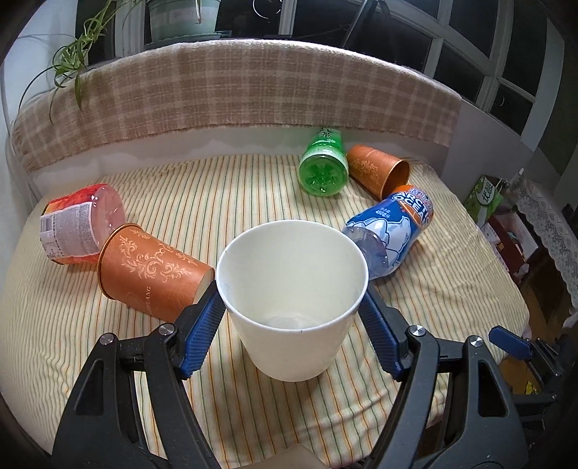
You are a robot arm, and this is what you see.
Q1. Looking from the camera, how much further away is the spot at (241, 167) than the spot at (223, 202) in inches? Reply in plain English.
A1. by 2.2 inches

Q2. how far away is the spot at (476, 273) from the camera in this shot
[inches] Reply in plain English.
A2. About 9.0 inches from the camera.

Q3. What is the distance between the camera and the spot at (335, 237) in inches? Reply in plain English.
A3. Roughly 4.9 inches from the viewpoint.

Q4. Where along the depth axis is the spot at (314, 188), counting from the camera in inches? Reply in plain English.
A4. I'd estimate 11.3 inches.

